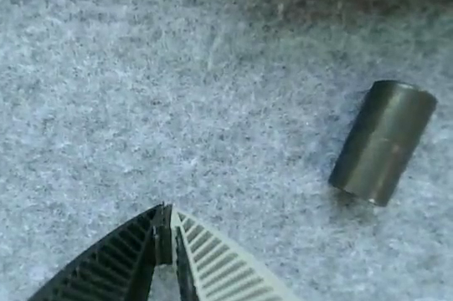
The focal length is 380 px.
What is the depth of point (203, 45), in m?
0.113
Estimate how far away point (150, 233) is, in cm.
11.0
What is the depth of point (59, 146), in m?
0.119
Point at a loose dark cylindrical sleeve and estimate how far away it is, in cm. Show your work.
Location: (382, 143)
Edges: (357, 196), (408, 84)
Apparent size = sqrt((408 - 357)^2 + (196 - 84)^2) = 123 px
True size: about 3.2 cm
Distance = focal length * true size / apparent size = 380 * 3.2 / 123 = 9.9 cm
